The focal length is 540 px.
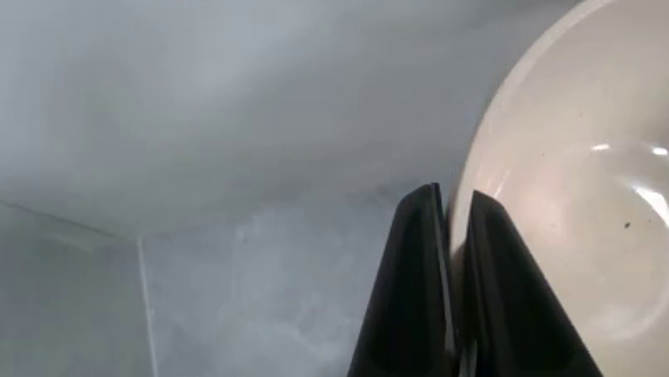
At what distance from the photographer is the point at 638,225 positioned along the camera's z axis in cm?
16.1

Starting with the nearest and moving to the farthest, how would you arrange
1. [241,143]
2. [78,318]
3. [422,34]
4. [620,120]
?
[620,120]
[422,34]
[241,143]
[78,318]

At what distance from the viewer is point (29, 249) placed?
53.5 cm

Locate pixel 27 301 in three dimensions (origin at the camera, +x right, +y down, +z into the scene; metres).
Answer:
(-0.278, 0.105, 0.526)

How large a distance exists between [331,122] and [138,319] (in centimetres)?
44.1

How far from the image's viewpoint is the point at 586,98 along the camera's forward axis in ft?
0.49

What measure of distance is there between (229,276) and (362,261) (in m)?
0.17

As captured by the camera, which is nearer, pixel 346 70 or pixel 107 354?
pixel 346 70

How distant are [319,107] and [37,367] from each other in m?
0.37

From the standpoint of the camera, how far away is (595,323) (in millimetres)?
157

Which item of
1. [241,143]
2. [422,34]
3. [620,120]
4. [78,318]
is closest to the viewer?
[620,120]

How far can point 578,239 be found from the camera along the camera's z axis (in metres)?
0.16

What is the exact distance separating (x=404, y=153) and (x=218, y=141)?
195mm

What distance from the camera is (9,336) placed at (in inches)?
19.46

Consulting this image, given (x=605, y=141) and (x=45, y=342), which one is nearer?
(x=605, y=141)

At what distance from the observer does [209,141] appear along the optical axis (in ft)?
1.33

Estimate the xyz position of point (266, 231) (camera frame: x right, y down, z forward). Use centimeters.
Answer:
(-8.7, 5.8, 72.8)

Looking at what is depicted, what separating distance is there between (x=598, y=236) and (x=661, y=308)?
3.1cm

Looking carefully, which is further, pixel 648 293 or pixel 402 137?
pixel 402 137

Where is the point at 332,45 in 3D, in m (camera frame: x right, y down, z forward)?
(0.000, -0.077, 0.304)

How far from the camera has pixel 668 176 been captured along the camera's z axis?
160 mm

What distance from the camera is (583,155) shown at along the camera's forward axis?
159 mm

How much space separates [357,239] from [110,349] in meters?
0.32
